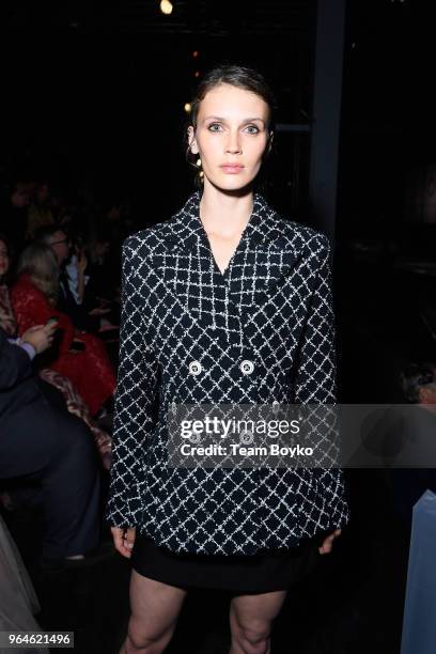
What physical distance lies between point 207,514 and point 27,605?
1.10 m

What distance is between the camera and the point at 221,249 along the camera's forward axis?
61.3 inches

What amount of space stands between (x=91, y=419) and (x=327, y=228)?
1797 mm

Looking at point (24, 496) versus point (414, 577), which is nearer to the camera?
point (414, 577)

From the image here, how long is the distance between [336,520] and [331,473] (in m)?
0.12

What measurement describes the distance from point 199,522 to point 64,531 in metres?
1.72

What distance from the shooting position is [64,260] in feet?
15.4

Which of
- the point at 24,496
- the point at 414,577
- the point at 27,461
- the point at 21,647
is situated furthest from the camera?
the point at 24,496

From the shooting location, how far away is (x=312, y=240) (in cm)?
151

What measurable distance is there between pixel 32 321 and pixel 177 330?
2272 mm

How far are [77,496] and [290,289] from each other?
1885 millimetres

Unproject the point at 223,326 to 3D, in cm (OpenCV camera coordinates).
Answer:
(1, 0, 144)

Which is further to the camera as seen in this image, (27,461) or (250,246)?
(27,461)

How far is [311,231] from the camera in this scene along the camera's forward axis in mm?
1535

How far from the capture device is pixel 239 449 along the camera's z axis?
1.46 m

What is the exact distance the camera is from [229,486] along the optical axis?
4.75 feet

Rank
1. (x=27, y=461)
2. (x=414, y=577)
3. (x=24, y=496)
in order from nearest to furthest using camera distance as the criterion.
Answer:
(x=414, y=577) < (x=27, y=461) < (x=24, y=496)

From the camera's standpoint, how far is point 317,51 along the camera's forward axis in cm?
360

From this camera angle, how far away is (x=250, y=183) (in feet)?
4.99

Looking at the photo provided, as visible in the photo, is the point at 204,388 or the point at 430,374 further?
the point at 430,374

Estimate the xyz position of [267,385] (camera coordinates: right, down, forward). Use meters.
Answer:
(0.12, 0.14, 1.48)

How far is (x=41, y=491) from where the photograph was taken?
3355mm

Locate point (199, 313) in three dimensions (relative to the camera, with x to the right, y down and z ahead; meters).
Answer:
(-0.04, -0.03, 1.45)
